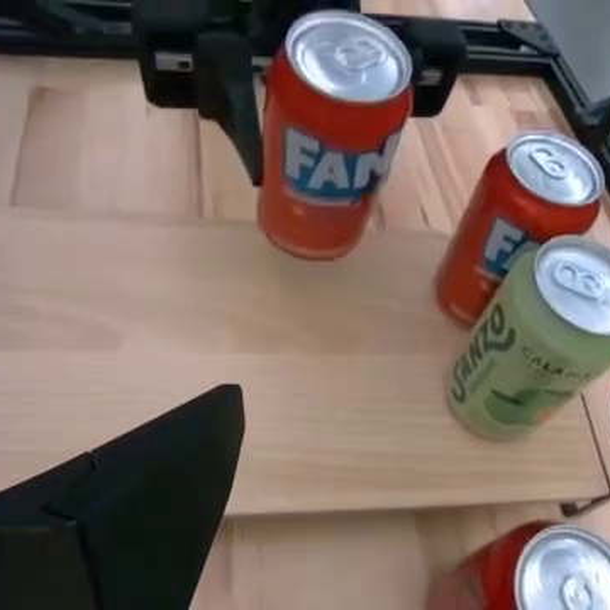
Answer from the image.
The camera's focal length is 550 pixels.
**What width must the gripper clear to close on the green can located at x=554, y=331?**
5.9 centimeters

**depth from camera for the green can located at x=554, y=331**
24.1 centimeters

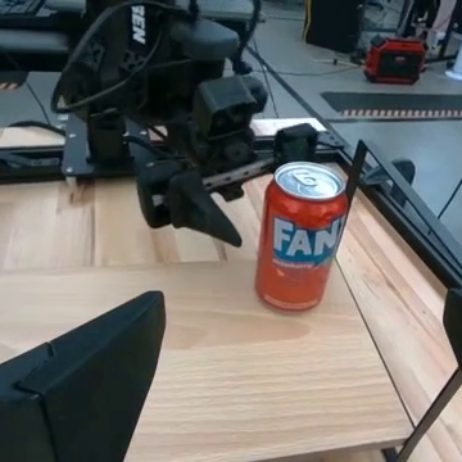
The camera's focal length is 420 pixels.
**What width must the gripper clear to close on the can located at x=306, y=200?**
6.0 centimeters

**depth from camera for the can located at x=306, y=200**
29.9 centimeters

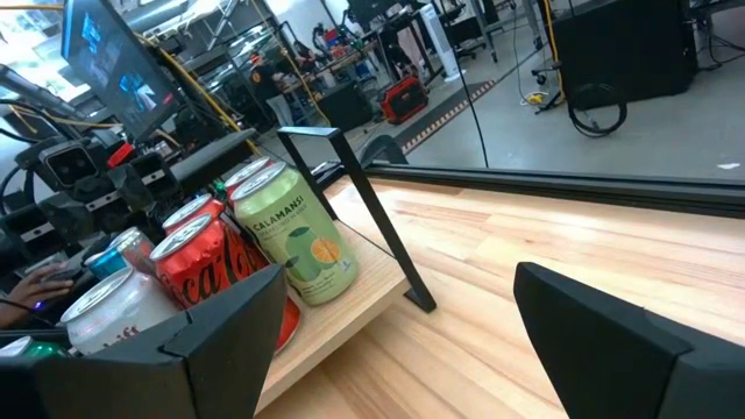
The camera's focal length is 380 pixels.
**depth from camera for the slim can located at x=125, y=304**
26.1 centimeters

